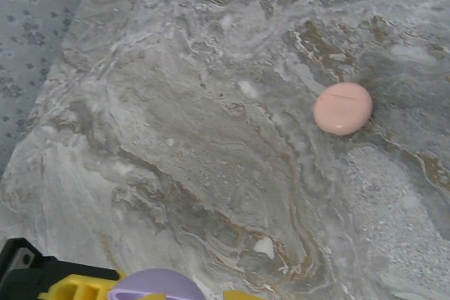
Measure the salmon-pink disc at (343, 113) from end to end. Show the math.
Actual size ≈ 4.8 cm
Edge pixels: (343, 82), (343, 135)
Size in the image = 135 − 82 = 53 px
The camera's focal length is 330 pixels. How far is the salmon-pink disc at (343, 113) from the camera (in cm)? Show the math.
Distance = focal length × actual size / size in the image = 330 × 4.8 / 53 = 29.9 cm
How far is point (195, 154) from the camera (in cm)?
38.7
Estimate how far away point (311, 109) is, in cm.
32.5
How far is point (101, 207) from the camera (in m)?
0.447
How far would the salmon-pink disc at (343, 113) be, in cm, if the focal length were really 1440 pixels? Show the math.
Distance = focal length × actual size / size in the image = 1440 × 4.8 / 53 = 130.4 cm
